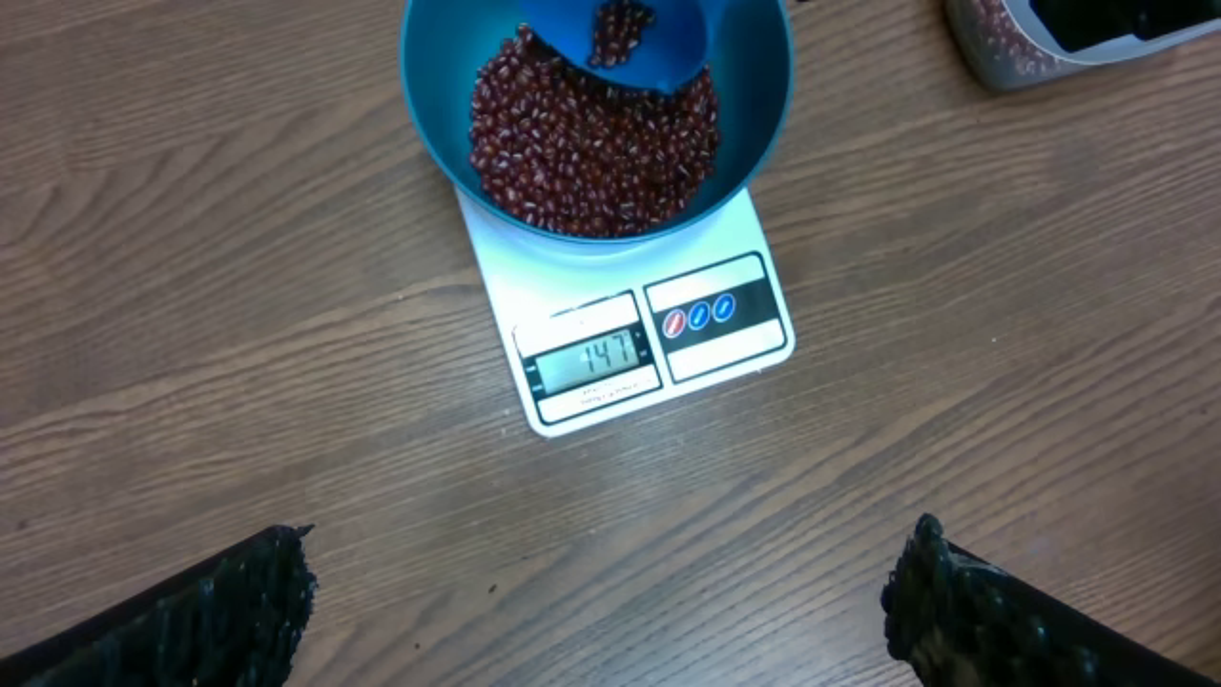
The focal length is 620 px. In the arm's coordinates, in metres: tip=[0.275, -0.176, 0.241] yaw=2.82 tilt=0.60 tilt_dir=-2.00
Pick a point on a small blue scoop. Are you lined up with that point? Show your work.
Small blue scoop: pixel (672, 54)
Where the gripper would land if lowered vertically: (577, 471)
Error right in the picture ≈ 0.043 m
Error up in the picture ≈ 0.209 m
Picture right, in the arm's axes = (cos(yaw), sin(yaw)) = (cos(2.82), sin(2.82)) = (-0.949, 0.316)
Picture up, in the arm's axes = (-sin(yaw), cos(yaw)) = (-0.316, -0.949)
Move = error right × picture right + error up × picture up = 0.043 × (-0.949, 0.316) + 0.209 × (-0.316, -0.949) = (-0.107, -0.185) m
Target = tip + move = (0.275, -0.176) + (-0.107, -0.185) = (0.168, -0.361) m
Distance to move = √((-0.107)² + (-0.185)²) = 0.214 m
Lined up (within 0.02 m)? 0.214 ≥ 0.02, so no
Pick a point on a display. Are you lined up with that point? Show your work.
Display: pixel (600, 355)
Where the gripper would land if lowered vertically: (577, 471)
Error right in the picture ≈ 0.011 m
Error up in the picture ≈ 0.062 m
Picture right, in the arm's axes = (cos(yaw), sin(yaw)) = (cos(2.82), sin(2.82)) = (-0.949, 0.316)
Picture up, in the arm's axes = (-sin(yaw), cos(yaw)) = (-0.316, -0.949)
Move = error right × picture right + error up × picture up = 0.011 × (-0.949, 0.316) + 0.062 × (-0.316, -0.949) = (-0.030, -0.055) m
Target = tip + move = (0.275, -0.176) + (-0.030, -0.055) = (0.245, -0.231) m
Distance to move = √((-0.030)² + (-0.055)²) = 0.063 m
Lined up (within 0.02 m)? 0.063 ≥ 0.02, so no
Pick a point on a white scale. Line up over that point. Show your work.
White scale: pixel (641, 321)
Where the gripper would land if lowered vertically: (577, 471)
Error right in the picture ≈ 0.033 m
Error up in the picture ≈ 0.081 m
Picture right, in the arm's axes = (cos(yaw), sin(yaw)) = (cos(2.82), sin(2.82)) = (-0.949, 0.316)
Picture up, in the arm's axes = (-sin(yaw), cos(yaw)) = (-0.316, -0.949)
Move = error right × picture right + error up × picture up = 0.033 × (-0.949, 0.316) + 0.081 × (-0.316, -0.949) = (-0.057, -0.066) m
Target = tip + move = (0.275, -0.176) + (-0.057, -0.066) = (0.218, -0.242) m
Distance to move = √((-0.057)² + (-0.066)²) = 0.087 m
Lined up already (within 0.02 m)? 0.087 ≥ 0.02, so no
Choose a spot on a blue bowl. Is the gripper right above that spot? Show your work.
Blue bowl: pixel (455, 29)
Where the gripper would land if lowered vertically: (577, 471)
Error right in the picture ≈ -0.062 m
Error up in the picture ≈ 0.209 m
Picture right, in the arm's axes = (cos(yaw), sin(yaw)) = (cos(2.82), sin(2.82)) = (-0.949, 0.316)
Picture up, in the arm's axes = (-sin(yaw), cos(yaw)) = (-0.316, -0.949)
Move = error right × picture right + error up × picture up = -0.062 × (-0.949, 0.316) + 0.209 × (-0.316, -0.949) = (-0.007, -0.218) m
Target = tip + move = (0.275, -0.176) + (-0.007, -0.218) = (0.268, -0.394) m
Distance to move = √((-0.007)² + (-0.218)²) = 0.218 m
Lined up (within 0.02 m)? 0.218 ≥ 0.02, so no
